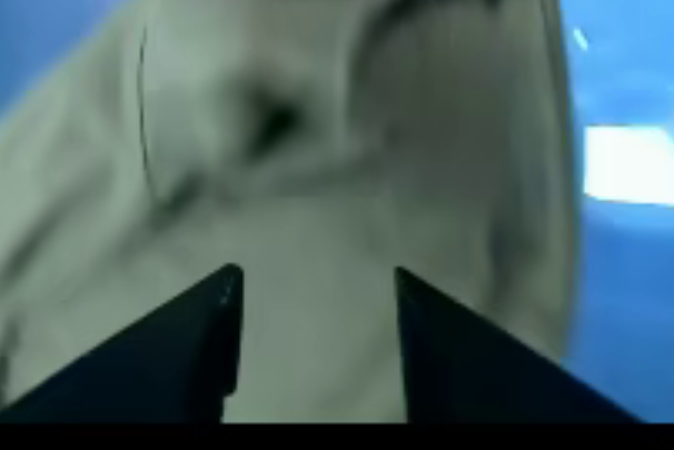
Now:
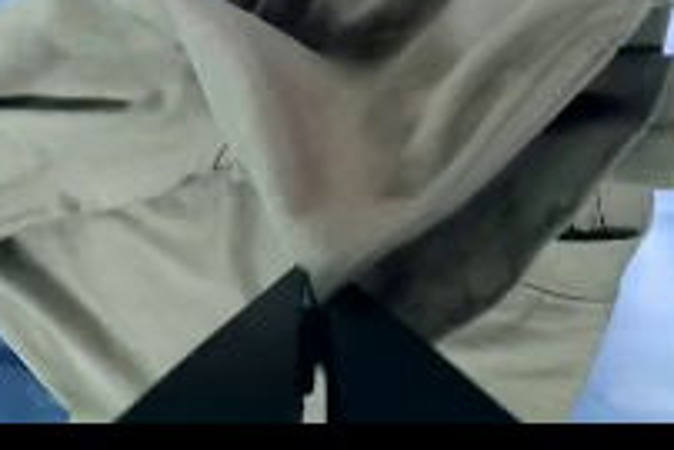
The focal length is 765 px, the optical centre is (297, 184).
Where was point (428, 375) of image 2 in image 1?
on the gripper
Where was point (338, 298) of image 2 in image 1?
on the gripper
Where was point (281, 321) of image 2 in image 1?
on the gripper
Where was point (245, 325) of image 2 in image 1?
on the gripper
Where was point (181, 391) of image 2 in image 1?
on the gripper
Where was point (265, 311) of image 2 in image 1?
on the gripper
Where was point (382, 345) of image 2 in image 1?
on the gripper
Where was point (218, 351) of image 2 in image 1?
on the gripper
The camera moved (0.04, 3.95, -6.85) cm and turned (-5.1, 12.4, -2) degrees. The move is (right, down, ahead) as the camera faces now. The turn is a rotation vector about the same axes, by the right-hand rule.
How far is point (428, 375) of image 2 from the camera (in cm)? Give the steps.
Same point in image 1: it moves with the camera, so can't triangulate
Depth ~ 11.3 cm
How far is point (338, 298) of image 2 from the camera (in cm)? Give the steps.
Same point in image 1: it moves with the camera, so can't triangulate
Depth ~ 14.4 cm
